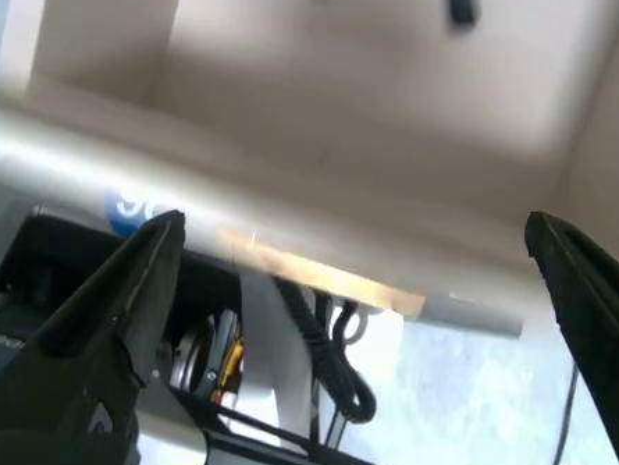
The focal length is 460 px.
Input: Along the viewing direction, how far away is pixel (15, 245) (cm)? A rough figure will do.
Output: 57 cm
Input: Which has more distance from the camera: pixel (565, 159) or pixel (45, 230)?
Output: pixel (45, 230)
Input: Let me know the depth of pixel (381, 149). Answer in cm. A rough figure will do.
Output: 36 cm
